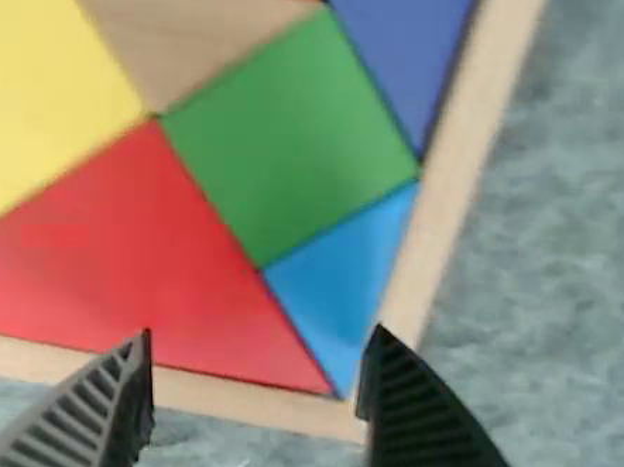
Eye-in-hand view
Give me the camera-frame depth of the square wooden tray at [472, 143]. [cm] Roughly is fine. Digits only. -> 12
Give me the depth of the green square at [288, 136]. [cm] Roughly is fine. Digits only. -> 12
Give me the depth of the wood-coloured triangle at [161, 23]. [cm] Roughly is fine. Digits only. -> 11
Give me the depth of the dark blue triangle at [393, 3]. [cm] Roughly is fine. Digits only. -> 11
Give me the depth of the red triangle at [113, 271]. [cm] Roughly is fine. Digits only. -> 13
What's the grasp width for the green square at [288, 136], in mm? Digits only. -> 36
